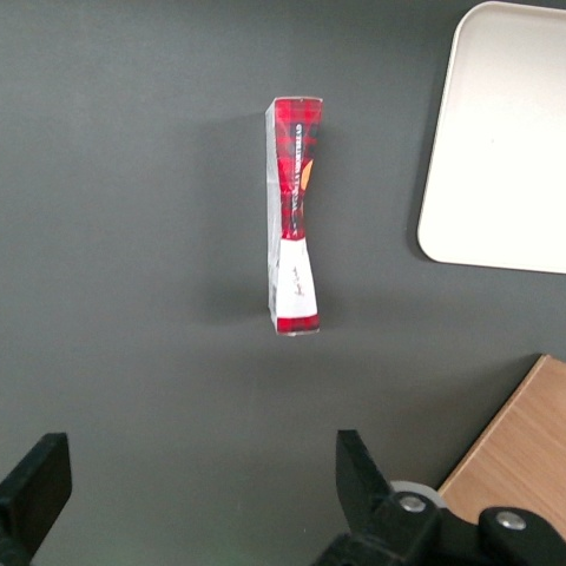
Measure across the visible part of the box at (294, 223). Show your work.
Real size ≈ 21.6 cm
Edges: (294, 97), (294, 334)
Size in pixels = 334 − 97 = 237 px
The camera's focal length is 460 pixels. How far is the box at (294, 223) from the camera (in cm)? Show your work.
Depth = focal length × real size / size in pixels = 460 × 21.6 / 237 = 41.9 cm
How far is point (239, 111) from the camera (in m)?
0.48
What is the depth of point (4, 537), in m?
0.09
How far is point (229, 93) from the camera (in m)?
0.48
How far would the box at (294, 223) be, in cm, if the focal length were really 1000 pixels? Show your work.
Depth = focal length × real size / size in pixels = 1000 × 21.6 / 237 = 91.1 cm
